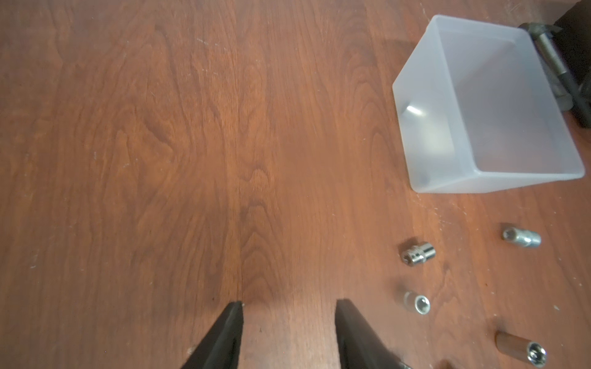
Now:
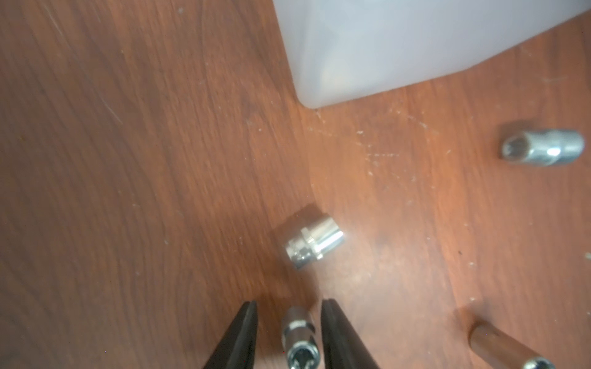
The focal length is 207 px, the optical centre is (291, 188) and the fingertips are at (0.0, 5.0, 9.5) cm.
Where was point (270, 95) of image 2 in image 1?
[397, 181]
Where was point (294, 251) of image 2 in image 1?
[413, 253]
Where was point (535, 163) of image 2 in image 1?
[519, 244]
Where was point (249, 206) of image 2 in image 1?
[384, 230]
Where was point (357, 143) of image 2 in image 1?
[434, 213]
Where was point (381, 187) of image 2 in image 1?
[445, 237]
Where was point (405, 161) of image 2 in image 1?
[457, 228]
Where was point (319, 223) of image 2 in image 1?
[423, 244]
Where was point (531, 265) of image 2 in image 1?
[525, 303]
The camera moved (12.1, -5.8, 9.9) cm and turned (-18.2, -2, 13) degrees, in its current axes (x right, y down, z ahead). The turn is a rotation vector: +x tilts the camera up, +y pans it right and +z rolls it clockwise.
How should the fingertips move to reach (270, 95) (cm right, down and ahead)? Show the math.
Match in image 1: (397, 181)
Lens distortion: small
Without the rotation = (397, 181) rotated by (18.2, 2, -13) degrees = (403, 84)
Parallax in x = 403 - 270 = 133 px
Pixels from centre = 403 - 291 = 112 px
Depth = (focal length * move right - pixels from centre * move ahead) / parallax = (207 * 12.1 - 112 * 9.9) / 133 = (2504.7 - 1108.8) / 133 = 1395.9 / 133 = 10.5 cm
Right of the camera ≈ -1.1 cm
Down from the camera ≈ -4.4 cm
From the fingertips = (right, down, depth) - fingertips = (-1.1, -4.4, 10.5) - (0.0, 5.0, 9.5) = (-1.1, -9.4, 1.0) cm
Between the fingers? no
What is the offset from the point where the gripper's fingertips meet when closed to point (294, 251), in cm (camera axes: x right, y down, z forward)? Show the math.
Match in image 1: (413, 253)
Lens distortion: small
Without the rotation = (413, 253) rotated by (18.2, 2, -13) degrees = (424, 157)
Parallax in x = 424 - 294 = 130 px
Pixels from centre = 424 - 291 = 133 px
Depth = (focal length * move right - pixels from centre * move ahead) / parallax = (207 * 12.1 - 133 * 9.9) / 130 = (2504.7 - 1316.7) / 130 = 1188 / 130 = 9.1 cm
Right of the camera ≈ 0.1 cm
Down from the camera ≈ 2.6 cm
From the fingertips = (right, down, depth) - fingertips = (0.1, 2.6, 9.1) - (0.0, 5.0, 9.5) = (0.1, -2.4, -0.4) cm
Between the fingers? no
